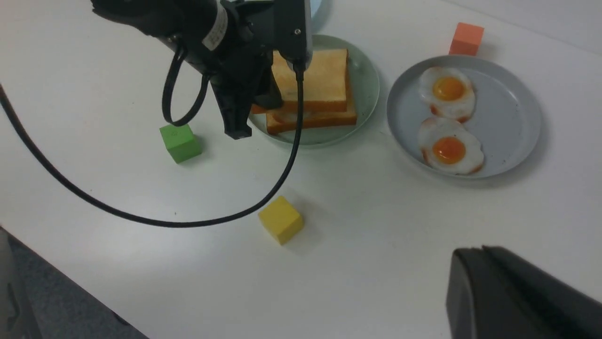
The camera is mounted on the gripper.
Query: Based on this photo, what's the distance between point 285,231 and point 205,289?
[a] 4.0 centimeters
[b] 6.6 centimeters
[c] 2.4 centimeters
[d] 10.8 centimeters
Result: d
Query: What's the range from the camera to point 444,20?
[a] 32.3 centimeters
[b] 63.6 centimeters
[c] 125.3 centimeters
[d] 16.4 centimeters
Result: b
Query: How far from the camera would you say point 71,301 is?
[a] 62.5 centimeters
[b] 125.6 centimeters
[c] 252.1 centimeters
Result: b
Query: what is distance of point 285,231 to the camera
[a] 22.5 centimeters
[b] 46.7 centimeters
[c] 32.4 centimeters
[d] 15.6 centimeters
Result: b
Query: Judging from the image, how far is point 71,301 from point 35,251?
[a] 221.2 centimeters
[b] 88.7 centimeters
[c] 140.1 centimeters
Result: b
Query: i need the depth for point 35,251
[a] 50.3 centimeters
[b] 22.9 centimeters
[c] 110.4 centimeters
Result: a
Query: how far away is point 496,173 from the camera in this shot
[a] 49.2 centimeters
[b] 70.8 centimeters
Result: a
Query: For this image, is point 205,289 less than 110 centimeters away from the camera?
[a] No
[b] Yes
Result: b
